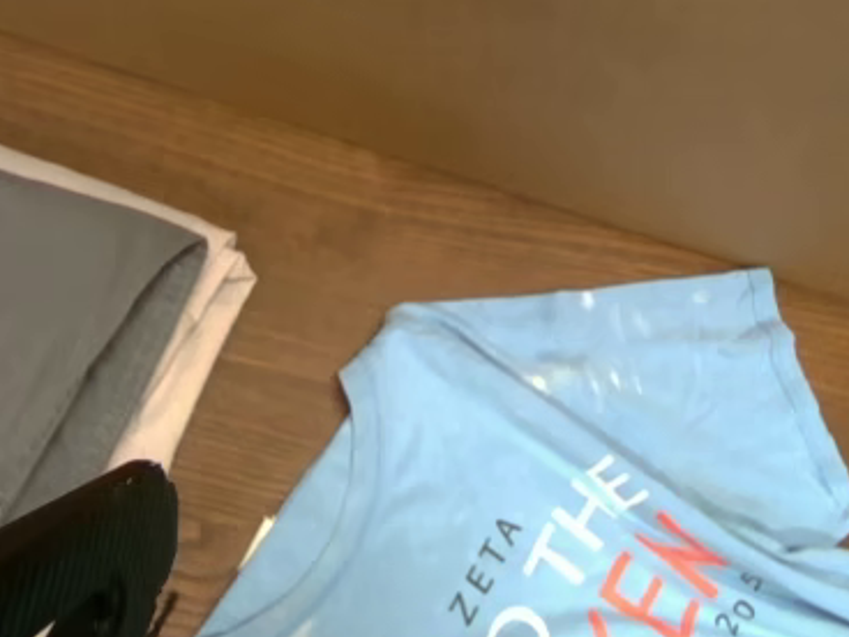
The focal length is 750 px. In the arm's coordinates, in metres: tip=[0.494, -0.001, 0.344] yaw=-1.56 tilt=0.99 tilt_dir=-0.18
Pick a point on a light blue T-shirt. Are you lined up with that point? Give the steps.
Light blue T-shirt: at (575, 492)
Spot straight below the gripper: (344, 611)
Gap right in the image ≈ 0.126 m
Gap up in the image ≈ 0.067 m
Image right, in the arm's axes = (cos(yaw), sin(yaw)) = (cos(-1.56), sin(-1.56)) = (0.011, -1.000)
Image up, in the arm's axes = (-sin(yaw), cos(yaw)) = (1.000, 0.011)
Move = gap right × image right + gap up × image up = 0.126 × (0.011, -1.000) + 0.067 × (1.000, 0.011) = (0.068, -0.125) m
Target = tip + move = (0.494, -0.001) + (0.068, -0.125) = (0.562, -0.126) m
Length of the move = √(0.068² + (-0.125)²) = 0.142 m
Lined up (within 0.02 m)? 0.142 ≥ 0.02, so no
